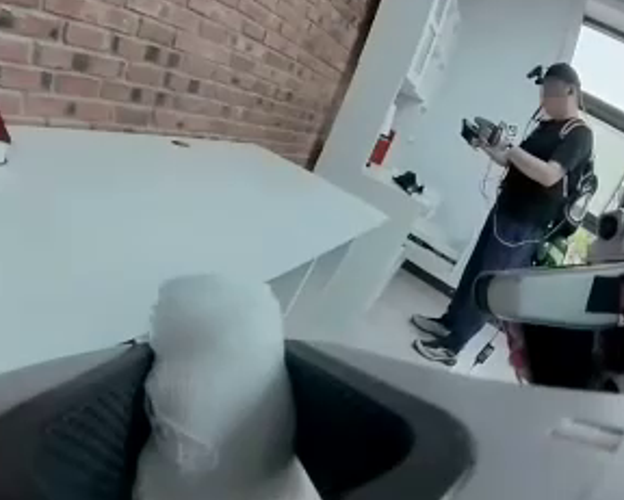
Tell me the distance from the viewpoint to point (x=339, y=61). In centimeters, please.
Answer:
147.5 cm.
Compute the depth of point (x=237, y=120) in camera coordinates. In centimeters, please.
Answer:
110.0 cm.
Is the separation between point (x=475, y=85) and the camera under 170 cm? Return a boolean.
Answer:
False
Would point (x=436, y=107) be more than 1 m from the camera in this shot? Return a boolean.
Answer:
True
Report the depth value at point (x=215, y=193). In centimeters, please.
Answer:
66.0 cm.
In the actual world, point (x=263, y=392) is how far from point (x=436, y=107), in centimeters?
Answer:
287.6 cm.
